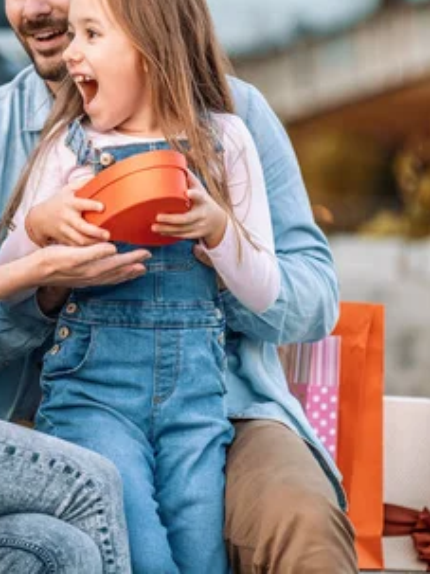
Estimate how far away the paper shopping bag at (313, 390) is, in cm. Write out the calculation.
Endpoints: (334, 335), (334, 460)
True span ≈ 26.2 cm
Span in the image = 460 - 335 = 125 px
Focal length ≈ 3330 px
Depth = focal length · true span / span in the image = 3330 · 26.2 / 125 = 698.0 cm
